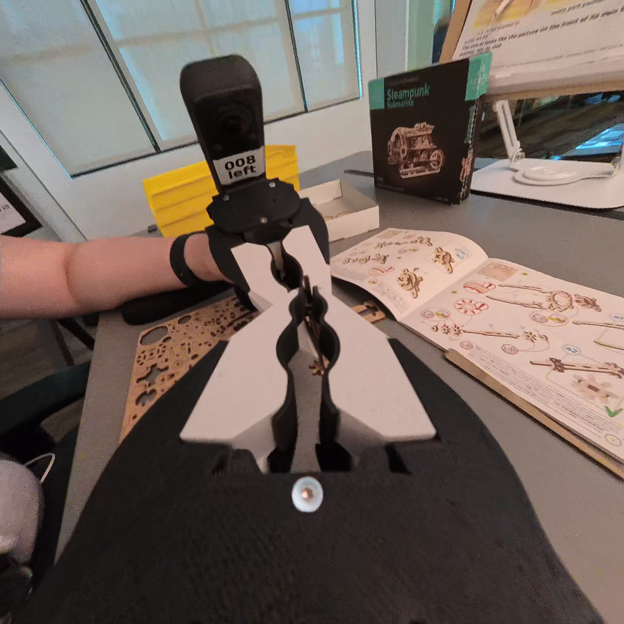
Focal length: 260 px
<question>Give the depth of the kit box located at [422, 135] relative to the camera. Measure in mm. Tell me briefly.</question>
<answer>It's about 393 mm away.</answer>
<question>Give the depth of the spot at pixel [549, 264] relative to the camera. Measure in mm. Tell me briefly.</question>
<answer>It's about 262 mm away.</answer>
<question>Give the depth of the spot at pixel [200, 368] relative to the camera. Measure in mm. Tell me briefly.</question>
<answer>It's about 84 mm away.</answer>
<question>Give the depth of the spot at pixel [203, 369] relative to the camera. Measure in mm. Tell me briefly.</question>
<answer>It's about 83 mm away.</answer>
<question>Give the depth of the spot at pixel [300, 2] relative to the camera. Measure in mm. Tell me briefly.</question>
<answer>It's about 2326 mm away.</answer>
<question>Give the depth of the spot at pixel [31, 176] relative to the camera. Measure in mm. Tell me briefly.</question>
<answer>It's about 1937 mm away.</answer>
